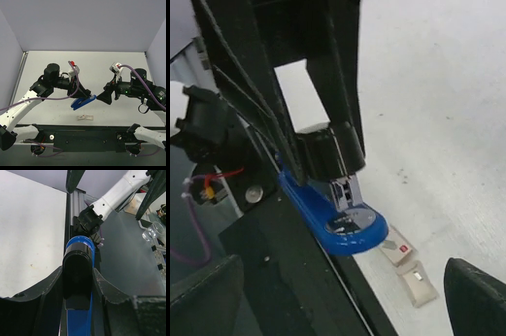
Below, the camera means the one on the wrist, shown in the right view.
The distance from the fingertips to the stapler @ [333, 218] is 6.2 cm.
